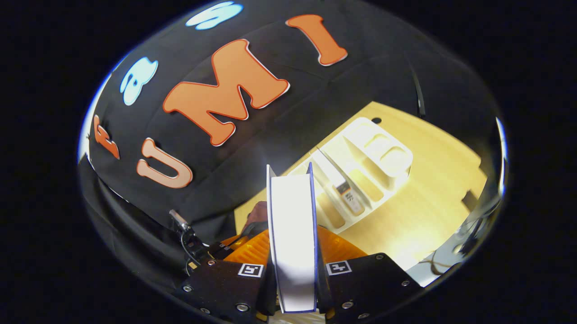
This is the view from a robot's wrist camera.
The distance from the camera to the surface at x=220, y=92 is 359 mm.
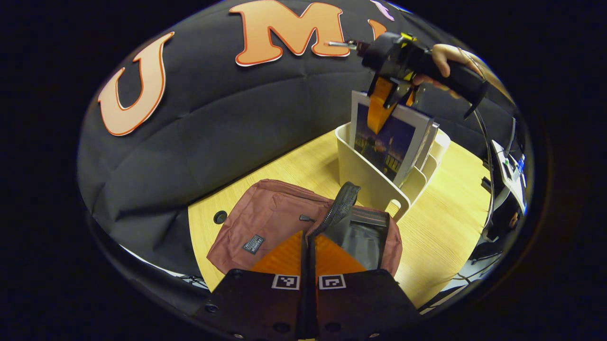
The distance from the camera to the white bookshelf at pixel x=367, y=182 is 316 mm.
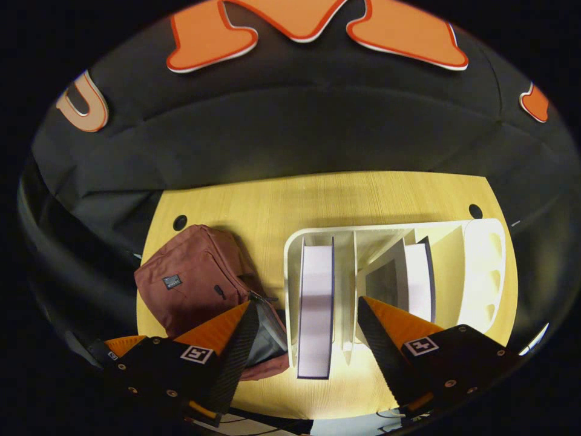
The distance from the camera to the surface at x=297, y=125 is 291 mm.
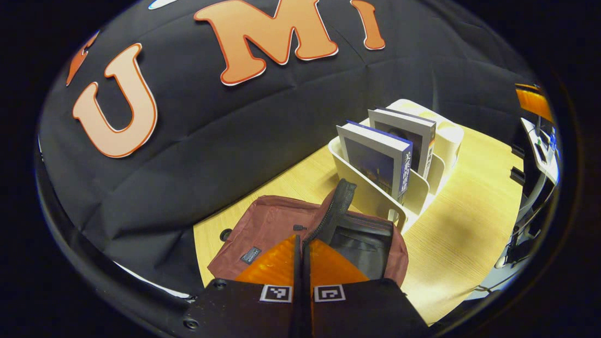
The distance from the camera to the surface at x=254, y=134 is 479 mm.
